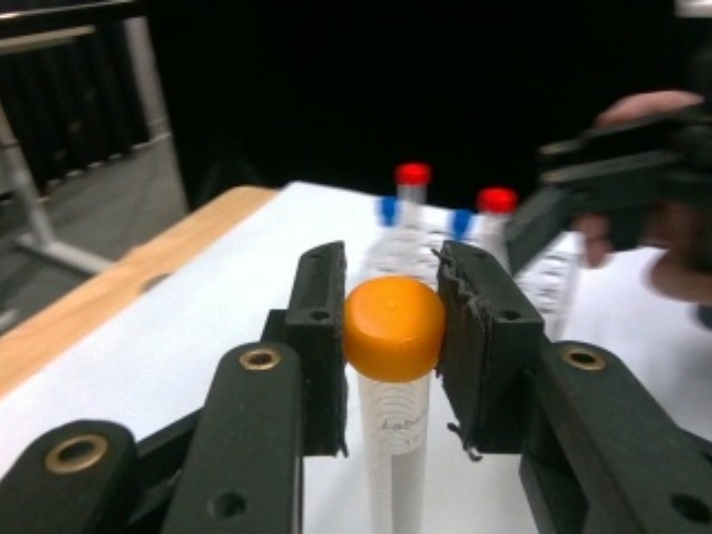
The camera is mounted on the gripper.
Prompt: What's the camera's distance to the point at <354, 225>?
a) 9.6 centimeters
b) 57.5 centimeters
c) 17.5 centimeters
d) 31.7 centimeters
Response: b

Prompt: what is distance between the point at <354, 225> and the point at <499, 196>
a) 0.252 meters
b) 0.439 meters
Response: a

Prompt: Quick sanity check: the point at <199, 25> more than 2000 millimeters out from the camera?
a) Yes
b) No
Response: b

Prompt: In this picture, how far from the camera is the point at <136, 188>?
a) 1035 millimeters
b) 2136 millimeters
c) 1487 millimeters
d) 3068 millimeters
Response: b

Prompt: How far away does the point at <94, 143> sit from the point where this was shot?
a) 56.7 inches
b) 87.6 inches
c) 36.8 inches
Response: b

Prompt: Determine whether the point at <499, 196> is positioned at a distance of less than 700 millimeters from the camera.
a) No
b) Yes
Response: b

